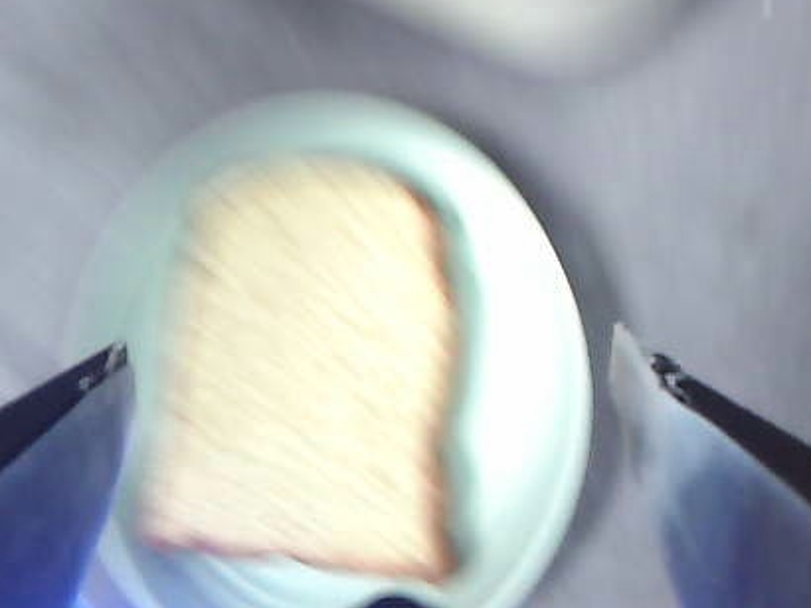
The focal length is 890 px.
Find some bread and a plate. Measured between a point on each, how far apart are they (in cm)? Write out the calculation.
Bread: pixel (256, 327), depth ≈ 34.3 cm
Plate: pixel (525, 365), depth ≈ 31.4 cm
Difference in the image plane ≈ 9.9 cm
Depth difference = 34.3 - 31.4 = 2.9 cm
Straight-line distance = √(difference in the image plane² + depth difference²) = √(9.9² + 2.9²) = 10.3 cm
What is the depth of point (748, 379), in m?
0.290
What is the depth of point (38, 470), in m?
0.081
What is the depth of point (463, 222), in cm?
33.2
